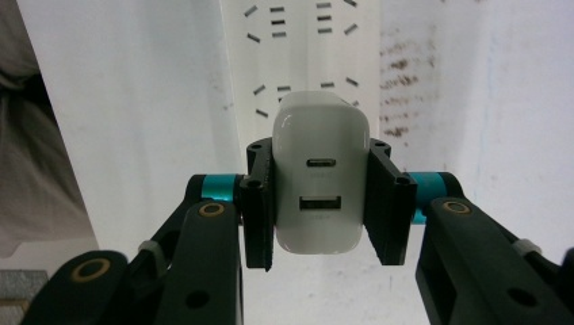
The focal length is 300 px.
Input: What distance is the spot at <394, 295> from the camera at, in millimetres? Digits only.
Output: 252
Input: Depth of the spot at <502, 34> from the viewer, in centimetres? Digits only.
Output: 18.8
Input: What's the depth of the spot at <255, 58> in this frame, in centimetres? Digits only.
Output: 16.6
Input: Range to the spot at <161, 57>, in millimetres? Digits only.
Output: 193
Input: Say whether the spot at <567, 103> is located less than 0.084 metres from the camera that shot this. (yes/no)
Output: No.
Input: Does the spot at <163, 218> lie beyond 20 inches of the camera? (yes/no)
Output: No.
